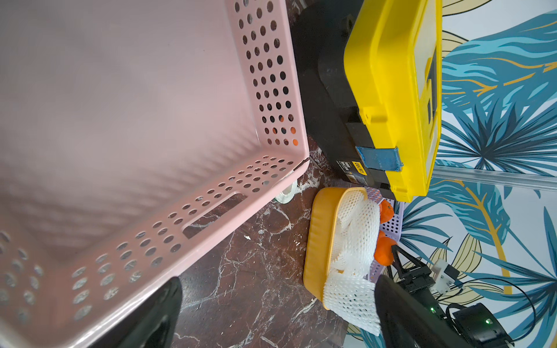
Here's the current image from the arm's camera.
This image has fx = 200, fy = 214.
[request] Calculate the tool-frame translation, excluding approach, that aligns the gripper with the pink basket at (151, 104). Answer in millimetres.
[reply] left: 122 / up: 59
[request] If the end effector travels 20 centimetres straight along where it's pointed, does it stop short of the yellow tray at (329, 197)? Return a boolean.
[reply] True
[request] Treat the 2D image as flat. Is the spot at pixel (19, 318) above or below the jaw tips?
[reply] Below
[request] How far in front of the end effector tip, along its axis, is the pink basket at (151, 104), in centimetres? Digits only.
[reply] 13.5
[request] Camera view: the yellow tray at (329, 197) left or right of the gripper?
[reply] right
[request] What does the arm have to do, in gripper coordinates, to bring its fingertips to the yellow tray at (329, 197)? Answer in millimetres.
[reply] right: 104 / down: 130 / forward: 267
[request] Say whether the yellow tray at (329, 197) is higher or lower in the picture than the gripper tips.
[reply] Higher
